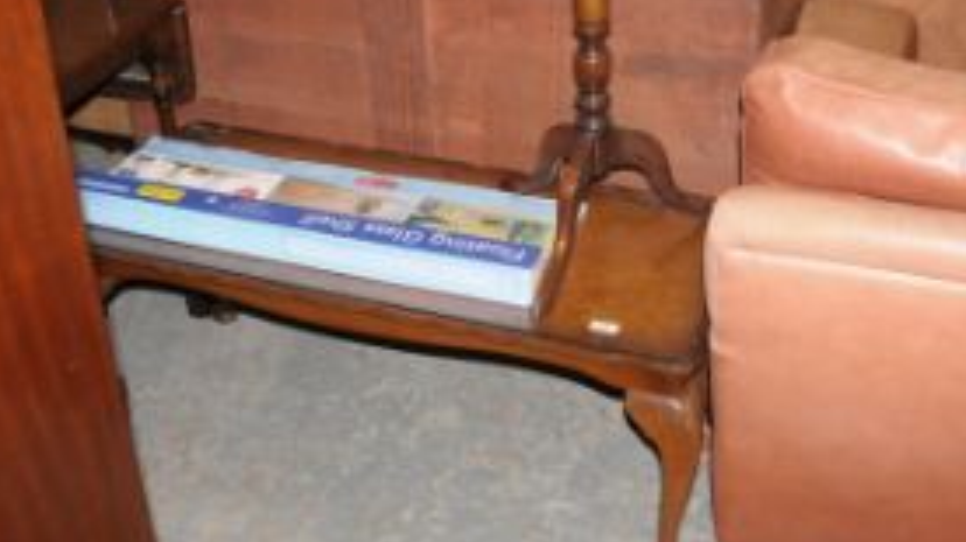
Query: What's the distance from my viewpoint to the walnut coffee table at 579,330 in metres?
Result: Roughly 2.31 metres.
